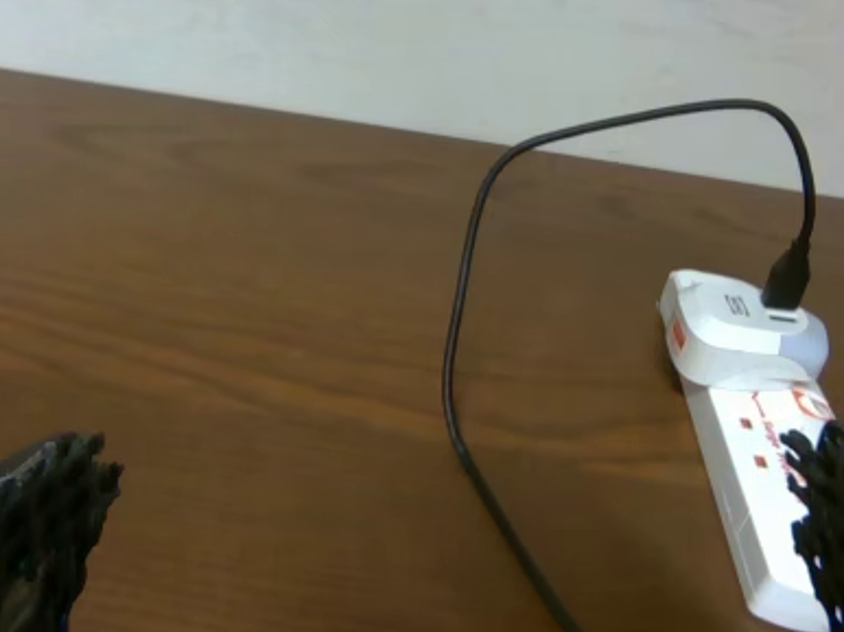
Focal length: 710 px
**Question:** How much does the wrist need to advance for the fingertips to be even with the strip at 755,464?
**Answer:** About 0.158 m.

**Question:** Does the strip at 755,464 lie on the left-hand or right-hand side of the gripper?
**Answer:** Right.

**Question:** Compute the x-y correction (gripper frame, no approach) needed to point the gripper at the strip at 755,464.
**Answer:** 0.132 m right, 0.137 m down.

